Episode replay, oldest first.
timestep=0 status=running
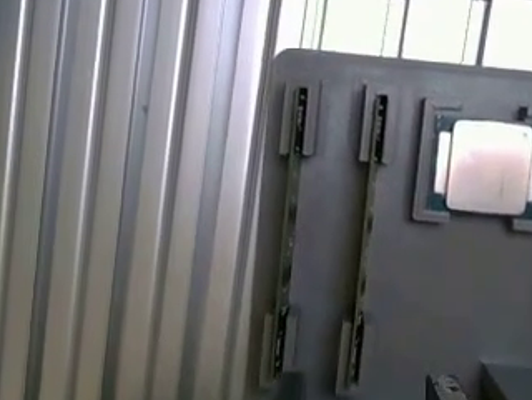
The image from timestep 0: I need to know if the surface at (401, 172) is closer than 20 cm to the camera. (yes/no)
no
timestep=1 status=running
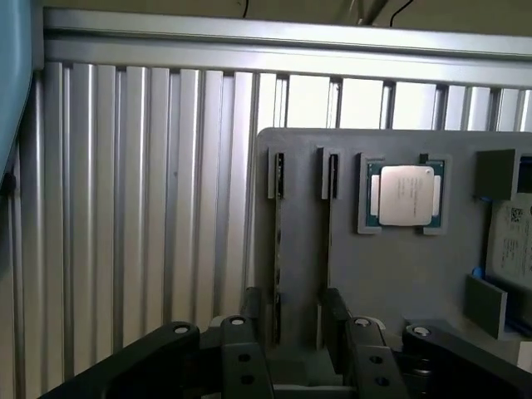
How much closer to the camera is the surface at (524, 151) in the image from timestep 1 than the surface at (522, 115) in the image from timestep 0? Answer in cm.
9.8
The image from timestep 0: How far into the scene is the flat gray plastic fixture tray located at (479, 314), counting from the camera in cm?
31.5
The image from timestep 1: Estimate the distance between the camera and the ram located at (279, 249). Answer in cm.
24.3
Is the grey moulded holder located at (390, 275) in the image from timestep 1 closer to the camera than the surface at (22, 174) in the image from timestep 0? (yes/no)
yes
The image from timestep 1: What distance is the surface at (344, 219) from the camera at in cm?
24.2
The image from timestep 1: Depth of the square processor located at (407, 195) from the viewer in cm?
22.7
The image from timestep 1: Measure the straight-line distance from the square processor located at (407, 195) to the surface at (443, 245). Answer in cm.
5.4
